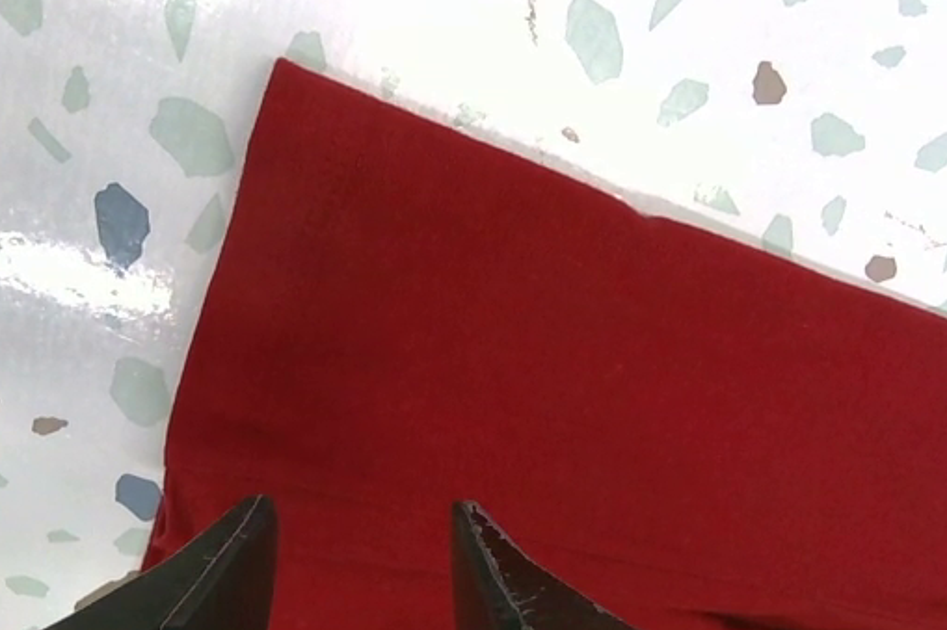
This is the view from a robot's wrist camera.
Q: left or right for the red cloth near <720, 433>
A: right
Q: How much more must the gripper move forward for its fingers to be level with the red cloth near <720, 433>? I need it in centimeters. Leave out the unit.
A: 5.1
